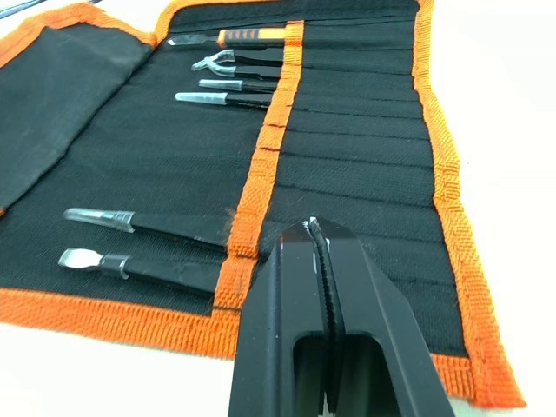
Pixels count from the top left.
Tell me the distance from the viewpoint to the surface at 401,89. 16.7 cm
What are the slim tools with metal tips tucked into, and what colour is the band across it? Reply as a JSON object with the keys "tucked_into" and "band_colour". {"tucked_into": "black fabric tool roll", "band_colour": "orange"}
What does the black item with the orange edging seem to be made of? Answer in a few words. Woven fabric
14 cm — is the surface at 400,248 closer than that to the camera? Yes
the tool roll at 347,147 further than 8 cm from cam Yes
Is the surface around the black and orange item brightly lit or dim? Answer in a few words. Brightly lit, almost washed out
